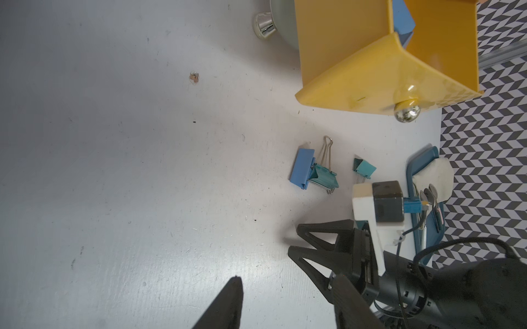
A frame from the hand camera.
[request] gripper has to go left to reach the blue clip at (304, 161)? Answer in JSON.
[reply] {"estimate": false}
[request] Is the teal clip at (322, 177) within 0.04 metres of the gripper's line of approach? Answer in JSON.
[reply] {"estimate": false}
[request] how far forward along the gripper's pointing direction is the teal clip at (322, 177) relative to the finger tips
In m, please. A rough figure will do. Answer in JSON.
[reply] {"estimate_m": 0.20}
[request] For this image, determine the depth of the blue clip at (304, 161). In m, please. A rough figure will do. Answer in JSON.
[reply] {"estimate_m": 0.27}
